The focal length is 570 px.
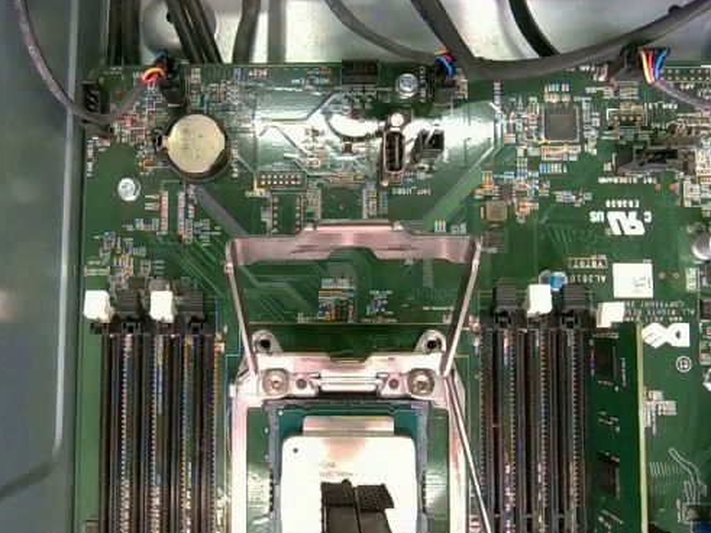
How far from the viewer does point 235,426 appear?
182 millimetres

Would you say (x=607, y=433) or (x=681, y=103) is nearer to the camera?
(x=607, y=433)

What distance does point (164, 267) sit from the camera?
0.189m

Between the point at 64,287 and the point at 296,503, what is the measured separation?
10.2cm

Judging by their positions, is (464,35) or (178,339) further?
(464,35)

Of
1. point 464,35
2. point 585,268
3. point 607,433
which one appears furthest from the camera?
point 464,35

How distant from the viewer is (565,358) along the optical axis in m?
0.187

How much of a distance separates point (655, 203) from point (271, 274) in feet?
0.428

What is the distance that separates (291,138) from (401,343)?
79 mm

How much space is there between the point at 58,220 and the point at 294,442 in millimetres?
104

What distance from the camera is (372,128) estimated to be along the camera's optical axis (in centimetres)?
19.7

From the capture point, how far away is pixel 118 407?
0.181 metres

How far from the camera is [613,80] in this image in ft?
0.658

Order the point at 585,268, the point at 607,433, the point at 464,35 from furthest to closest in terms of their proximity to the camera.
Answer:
the point at 464,35 → the point at 585,268 → the point at 607,433

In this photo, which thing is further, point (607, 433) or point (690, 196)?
point (690, 196)

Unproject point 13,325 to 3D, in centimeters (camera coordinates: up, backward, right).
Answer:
(-1.6, -15.3, -9.6)

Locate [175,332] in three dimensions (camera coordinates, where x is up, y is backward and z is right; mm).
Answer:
(-21, -180, -58)

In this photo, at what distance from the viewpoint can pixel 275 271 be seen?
190 millimetres

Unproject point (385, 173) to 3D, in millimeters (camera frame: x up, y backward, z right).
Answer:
(30, -188, 10)

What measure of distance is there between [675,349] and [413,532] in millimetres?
104

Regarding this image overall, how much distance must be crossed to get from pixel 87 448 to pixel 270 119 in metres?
0.126

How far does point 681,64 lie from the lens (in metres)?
0.203

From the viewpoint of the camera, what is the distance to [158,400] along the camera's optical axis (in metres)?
0.182
